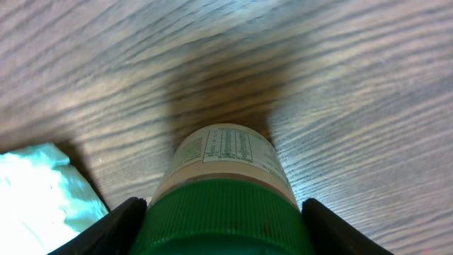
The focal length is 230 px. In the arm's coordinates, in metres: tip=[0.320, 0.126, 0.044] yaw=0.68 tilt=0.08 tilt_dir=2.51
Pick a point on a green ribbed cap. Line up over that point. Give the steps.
Green ribbed cap: at (222, 216)
Going straight down, the gripper lands at: (226, 153)
Error right in the image ≈ 0.001 m
Error up in the image ≈ 0.020 m (measured in the arm's xy plane; from this camera angle, the point appears below the landing spot)
Image right, in the arm's axes = (cos(yaw), sin(yaw)) = (cos(0.68), sin(0.68)) = (0.778, 0.629)
Image up, in the arm's axes = (-sin(yaw), cos(yaw)) = (-0.629, 0.778)
Move = error right · image right + error up · image up = 0.001 · (0.778, 0.629) + 0.020 · (-0.629, 0.778) = (-0.012, 0.016) m
Goal = tip + move = (0.320, 0.126) + (-0.012, 0.016) = (0.308, 0.142) m
Distance to move = √((-0.012)² + 0.016²) = 0.02000 m
Lined up before the move (within 0.02 m)? 0.02000 ≥ 0.02, so no
